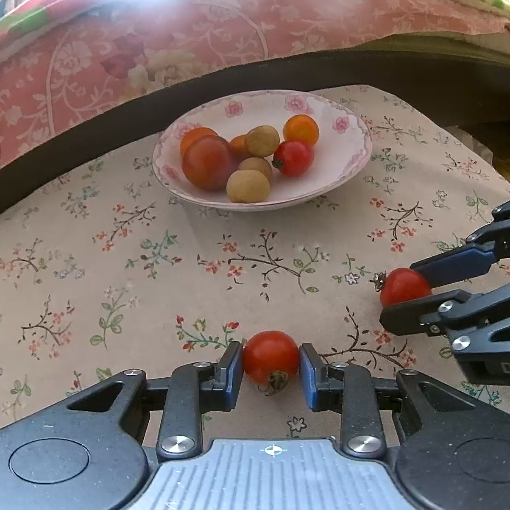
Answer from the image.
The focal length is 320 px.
The span of the red cherry tomato from edge to edge is 2.7 cm.
Ranking the pink floral quilt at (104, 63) and the red cherry tomato by depth, the farther comes out as the pink floral quilt.
Measured point to point, the white floral bowl at (352, 161) and the pink floral quilt are 26.6 cm apart.
